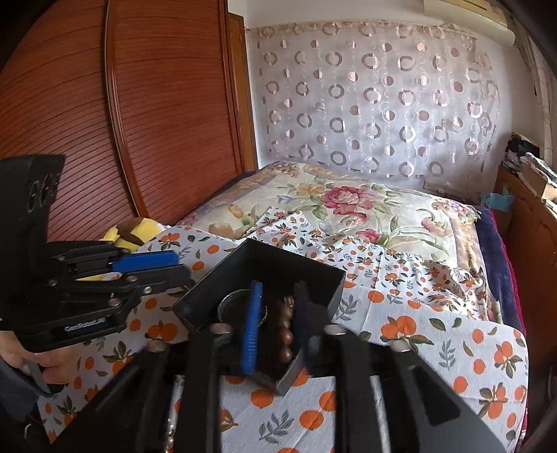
<question>Report the depth value at the surface at (241, 71). Give it in centimetres. Tell me briefly.</question>
<answer>The camera sees the surface at (241, 71) at a depth of 166.2 cm.</answer>
<question>Report the depth value at the surface at (125, 228). Give it in centimetres. Tell me briefly.</question>
<answer>The camera sees the surface at (125, 228) at a depth of 51.6 cm.</answer>
<question>Report the depth value at the surface at (310, 201). Give it in centimetres. Tell me briefly.</question>
<answer>The camera sees the surface at (310, 201) at a depth of 103.4 cm.</answer>
